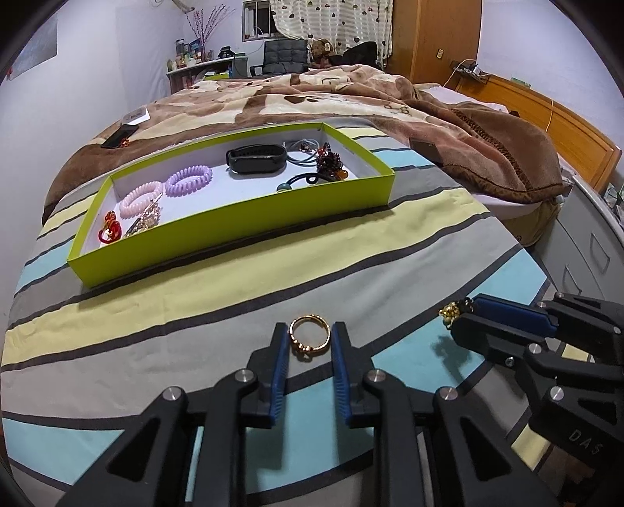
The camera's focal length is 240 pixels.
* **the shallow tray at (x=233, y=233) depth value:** 162mm
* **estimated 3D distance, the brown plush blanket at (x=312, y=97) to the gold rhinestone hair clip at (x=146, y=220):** 760mm
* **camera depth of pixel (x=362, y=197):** 185mm
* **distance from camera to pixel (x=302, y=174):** 208mm
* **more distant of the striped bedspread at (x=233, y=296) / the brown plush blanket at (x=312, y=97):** The brown plush blanket
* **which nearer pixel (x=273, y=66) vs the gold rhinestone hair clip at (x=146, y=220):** The gold rhinestone hair clip at (x=146, y=220)
